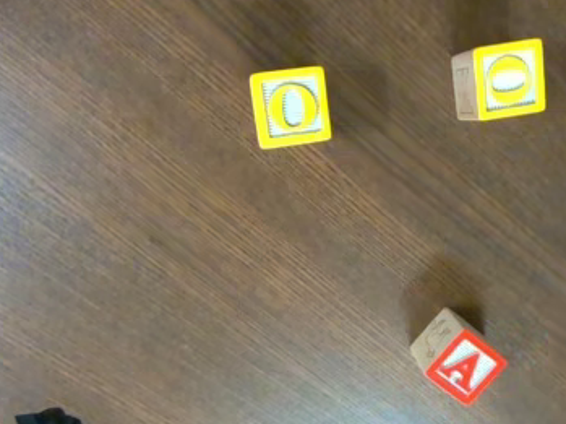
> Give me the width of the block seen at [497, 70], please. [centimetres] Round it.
Approx. 4 centimetres
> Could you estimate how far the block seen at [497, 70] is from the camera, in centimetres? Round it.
Approx. 22 centimetres
